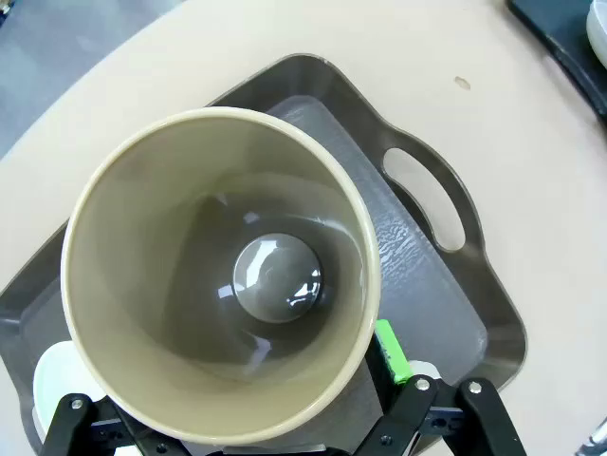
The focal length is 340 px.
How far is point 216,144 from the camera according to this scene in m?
0.096

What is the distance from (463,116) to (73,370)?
0.351 meters

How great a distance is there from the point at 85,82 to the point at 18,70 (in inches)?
62.81

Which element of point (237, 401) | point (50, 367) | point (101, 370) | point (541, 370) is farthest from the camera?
point (541, 370)

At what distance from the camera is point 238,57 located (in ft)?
0.880

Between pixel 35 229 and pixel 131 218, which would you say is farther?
pixel 35 229

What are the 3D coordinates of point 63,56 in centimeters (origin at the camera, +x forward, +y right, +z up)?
(113.5, -103.8, 79.5)

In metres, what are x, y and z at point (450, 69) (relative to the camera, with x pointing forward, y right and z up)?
(0.255, 0.134, 0.144)

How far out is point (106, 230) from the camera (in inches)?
3.62

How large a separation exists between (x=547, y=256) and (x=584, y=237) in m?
0.052

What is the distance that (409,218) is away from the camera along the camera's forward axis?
239mm

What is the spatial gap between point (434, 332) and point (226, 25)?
0.314 m

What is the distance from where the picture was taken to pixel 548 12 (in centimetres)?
25.4

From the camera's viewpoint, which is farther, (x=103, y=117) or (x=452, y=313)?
(x=103, y=117)

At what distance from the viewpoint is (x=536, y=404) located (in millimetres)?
216

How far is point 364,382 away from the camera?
0.746ft

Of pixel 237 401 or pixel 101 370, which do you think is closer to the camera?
pixel 101 370

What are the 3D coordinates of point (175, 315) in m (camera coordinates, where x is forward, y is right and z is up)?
(0.133, -0.049, -0.033)

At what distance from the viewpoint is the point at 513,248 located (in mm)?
234

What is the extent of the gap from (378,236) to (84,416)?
20.8 cm

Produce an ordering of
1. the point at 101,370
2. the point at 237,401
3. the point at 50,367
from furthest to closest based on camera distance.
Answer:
1. the point at 50,367
2. the point at 237,401
3. the point at 101,370

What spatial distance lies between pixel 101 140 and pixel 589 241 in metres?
0.449

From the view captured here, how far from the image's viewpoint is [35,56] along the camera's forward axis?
1.155 meters
